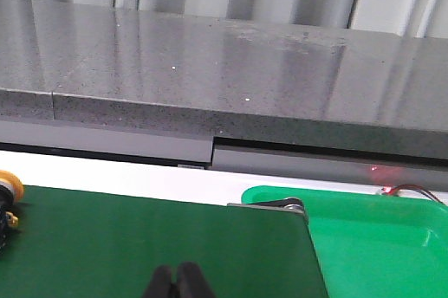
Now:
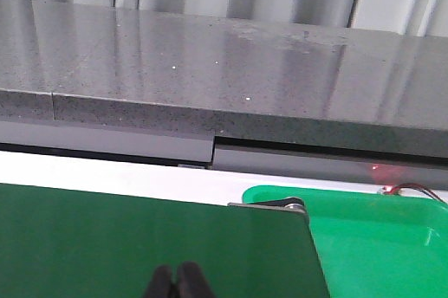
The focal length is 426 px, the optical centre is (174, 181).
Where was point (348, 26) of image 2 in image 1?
[348, 27]
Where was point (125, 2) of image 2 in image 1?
[125, 2]
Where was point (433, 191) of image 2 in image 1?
[432, 193]
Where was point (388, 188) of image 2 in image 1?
[387, 189]
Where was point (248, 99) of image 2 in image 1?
[247, 99]
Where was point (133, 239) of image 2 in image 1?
[132, 239]
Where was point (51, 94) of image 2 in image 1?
[51, 94]
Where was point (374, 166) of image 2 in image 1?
[373, 167]
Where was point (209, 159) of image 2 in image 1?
[208, 160]
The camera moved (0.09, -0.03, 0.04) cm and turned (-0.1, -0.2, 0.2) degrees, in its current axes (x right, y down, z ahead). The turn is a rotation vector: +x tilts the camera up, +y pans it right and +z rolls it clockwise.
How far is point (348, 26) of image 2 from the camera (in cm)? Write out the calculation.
Same point in image 1: (348, 27)
Lens distortion: small
Corrected for the turn = (348, 27) rotated by (0.1, 0.2, -0.2) degrees = (349, 25)
Disparity in x = 349 - 348 = 1 px, too small to triangulate
Depth by eye ≈ 110.0 cm
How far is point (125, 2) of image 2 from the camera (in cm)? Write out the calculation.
Same point in image 1: (125, 2)
Lens distortion: small
Corrected for the turn = (125, 2) rotated by (0.1, 0.2, -0.2) degrees = (126, 1)
Disparity in x = 126 - 125 = 1 px, too small to triangulate
Depth by eye ≈ 107.4 cm
